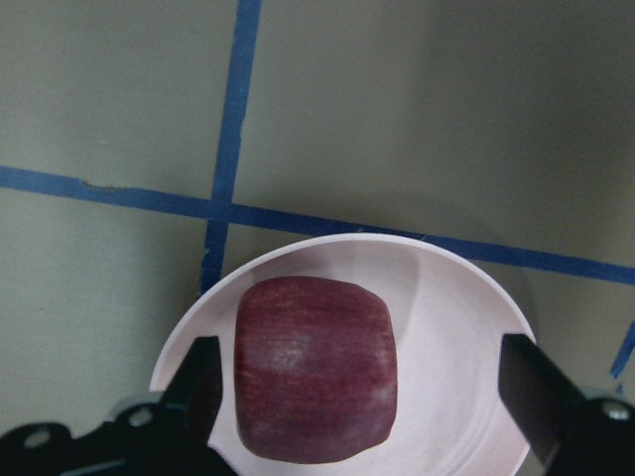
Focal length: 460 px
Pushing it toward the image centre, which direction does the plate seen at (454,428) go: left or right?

left

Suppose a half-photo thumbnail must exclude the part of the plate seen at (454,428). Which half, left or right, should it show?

left

